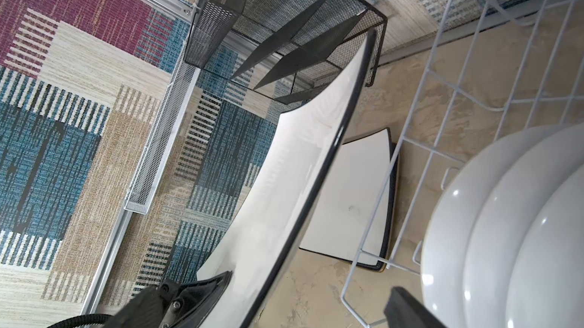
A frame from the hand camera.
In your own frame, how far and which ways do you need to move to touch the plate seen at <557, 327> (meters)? Estimate: 0.139 m right, 0.036 m down and 0.012 m forward.
